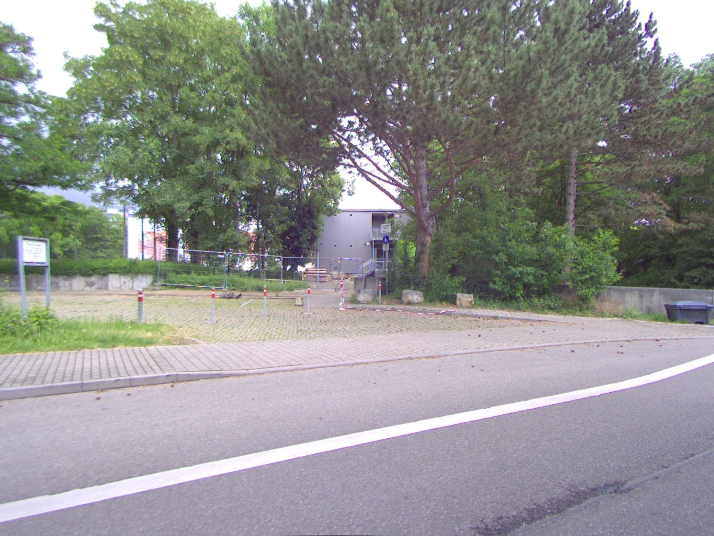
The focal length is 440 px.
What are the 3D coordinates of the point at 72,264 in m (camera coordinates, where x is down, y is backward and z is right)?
(-0.17, -21.80, -14.48)

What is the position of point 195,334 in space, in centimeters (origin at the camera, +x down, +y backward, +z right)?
(138, -932, -348)

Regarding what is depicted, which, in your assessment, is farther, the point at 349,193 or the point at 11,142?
the point at 349,193

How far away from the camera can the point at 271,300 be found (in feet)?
57.2

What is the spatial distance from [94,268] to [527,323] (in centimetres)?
2041

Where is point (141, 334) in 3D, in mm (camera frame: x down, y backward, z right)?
(1327, -8970, -4491)

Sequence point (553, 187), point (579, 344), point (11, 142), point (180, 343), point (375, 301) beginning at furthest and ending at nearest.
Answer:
point (553, 187), point (11, 142), point (375, 301), point (579, 344), point (180, 343)

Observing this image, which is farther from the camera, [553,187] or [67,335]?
[553,187]

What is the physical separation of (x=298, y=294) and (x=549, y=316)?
35.0 ft

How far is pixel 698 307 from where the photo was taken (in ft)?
47.9

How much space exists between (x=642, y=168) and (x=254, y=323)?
1628 cm

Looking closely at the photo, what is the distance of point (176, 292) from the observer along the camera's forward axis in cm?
1997

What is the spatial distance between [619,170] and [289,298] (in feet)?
46.6

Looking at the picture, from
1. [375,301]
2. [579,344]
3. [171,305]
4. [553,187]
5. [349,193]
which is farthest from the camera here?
[349,193]

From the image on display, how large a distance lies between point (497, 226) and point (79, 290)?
18.8 meters

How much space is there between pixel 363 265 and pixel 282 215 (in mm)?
13706

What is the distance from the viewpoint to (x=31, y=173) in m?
19.0

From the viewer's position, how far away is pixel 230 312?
13198 millimetres

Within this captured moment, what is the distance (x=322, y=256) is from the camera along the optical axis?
49.4 metres

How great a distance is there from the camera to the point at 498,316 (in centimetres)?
1476

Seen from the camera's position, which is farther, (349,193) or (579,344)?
(349,193)

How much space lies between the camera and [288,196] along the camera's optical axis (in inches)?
1635

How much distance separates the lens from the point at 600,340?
414 inches
